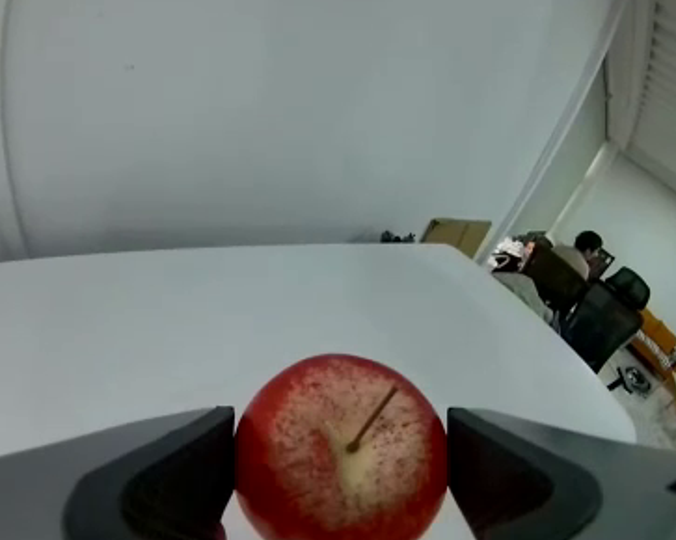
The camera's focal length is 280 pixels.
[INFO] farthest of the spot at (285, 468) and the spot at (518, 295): spot at (518, 295)
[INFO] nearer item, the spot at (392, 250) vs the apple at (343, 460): apple at (343, 460)
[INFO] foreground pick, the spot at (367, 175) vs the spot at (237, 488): spot at (237, 488)
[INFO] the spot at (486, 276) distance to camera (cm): 61.9
